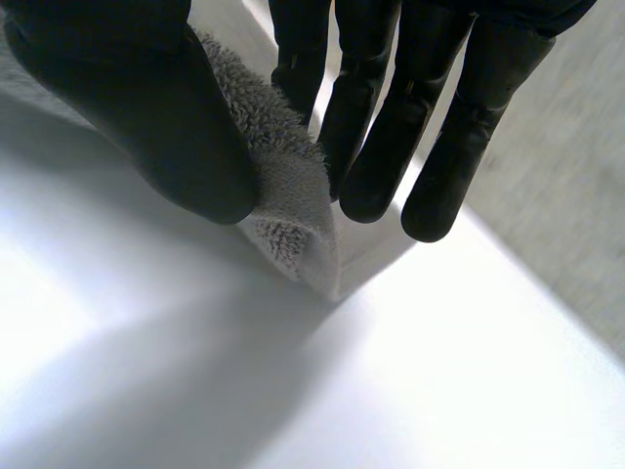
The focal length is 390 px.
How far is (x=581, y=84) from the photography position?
489mm

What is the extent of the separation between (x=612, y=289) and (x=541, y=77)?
0.300 metres

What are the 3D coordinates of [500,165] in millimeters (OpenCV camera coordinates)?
(282, -97, 564)

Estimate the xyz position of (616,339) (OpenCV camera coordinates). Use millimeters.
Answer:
(418, 147, 518)

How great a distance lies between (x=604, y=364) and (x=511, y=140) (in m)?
0.322

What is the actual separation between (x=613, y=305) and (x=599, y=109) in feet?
0.849

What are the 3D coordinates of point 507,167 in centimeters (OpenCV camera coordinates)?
(29.0, -9.3, 55.9)

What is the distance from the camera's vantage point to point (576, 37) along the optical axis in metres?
0.483

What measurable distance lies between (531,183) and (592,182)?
2.77 inches

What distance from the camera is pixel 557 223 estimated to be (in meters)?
0.535

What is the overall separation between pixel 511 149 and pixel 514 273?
17.7 cm

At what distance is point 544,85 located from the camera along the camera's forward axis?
20.20 inches

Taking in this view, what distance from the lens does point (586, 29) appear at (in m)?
0.476

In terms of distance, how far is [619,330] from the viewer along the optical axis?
51.4 cm

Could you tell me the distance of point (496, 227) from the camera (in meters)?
0.584

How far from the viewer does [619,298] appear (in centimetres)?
50.7

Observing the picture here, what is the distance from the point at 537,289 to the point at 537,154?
0.618 ft

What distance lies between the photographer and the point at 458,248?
19.84 inches
